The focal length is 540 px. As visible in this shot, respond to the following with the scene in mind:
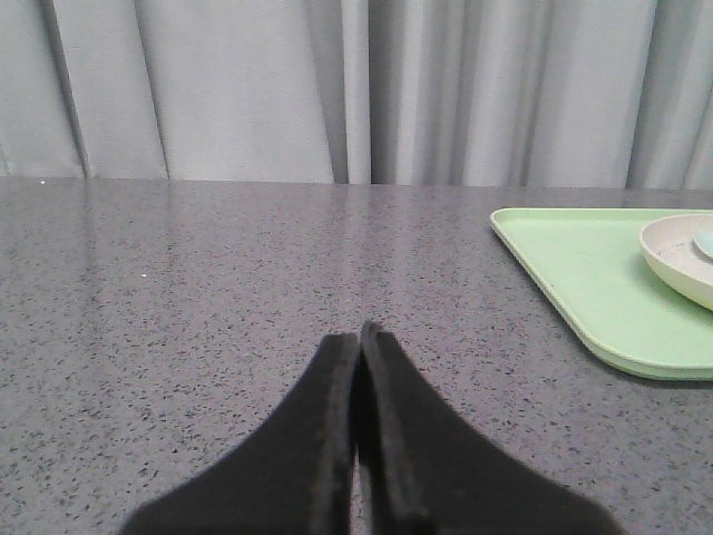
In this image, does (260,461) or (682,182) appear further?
(682,182)

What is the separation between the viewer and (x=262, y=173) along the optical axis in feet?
2.144

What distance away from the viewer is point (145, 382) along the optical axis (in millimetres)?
273

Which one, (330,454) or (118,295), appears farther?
(118,295)

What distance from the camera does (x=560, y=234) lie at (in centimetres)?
48.8

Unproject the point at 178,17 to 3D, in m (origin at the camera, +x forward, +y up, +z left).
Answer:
(0.589, 0.241, 0.191)

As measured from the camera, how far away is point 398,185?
65.6cm

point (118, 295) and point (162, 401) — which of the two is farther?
point (118, 295)

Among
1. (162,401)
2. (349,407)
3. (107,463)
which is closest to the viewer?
(349,407)

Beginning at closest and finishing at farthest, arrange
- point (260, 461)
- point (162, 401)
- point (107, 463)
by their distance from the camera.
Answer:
point (260, 461) → point (107, 463) → point (162, 401)

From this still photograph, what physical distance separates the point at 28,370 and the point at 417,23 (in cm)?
49.3

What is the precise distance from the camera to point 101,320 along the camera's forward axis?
0.331 meters

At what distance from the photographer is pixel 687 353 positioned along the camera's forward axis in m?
0.304

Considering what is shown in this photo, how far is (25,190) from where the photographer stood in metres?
0.597

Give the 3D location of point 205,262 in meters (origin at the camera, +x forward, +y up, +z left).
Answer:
(0.419, -0.015, 0.116)

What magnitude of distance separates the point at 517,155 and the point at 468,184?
0.225ft

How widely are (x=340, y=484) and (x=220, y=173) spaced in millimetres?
612

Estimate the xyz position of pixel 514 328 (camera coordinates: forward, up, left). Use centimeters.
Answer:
(33.2, -5.2, -9.5)

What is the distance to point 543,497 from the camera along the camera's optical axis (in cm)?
6.1

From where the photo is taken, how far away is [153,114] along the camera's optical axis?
62.2 centimetres

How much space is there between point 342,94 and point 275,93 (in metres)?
0.077

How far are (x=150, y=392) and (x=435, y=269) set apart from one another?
226 millimetres

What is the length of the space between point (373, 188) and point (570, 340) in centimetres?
35.4
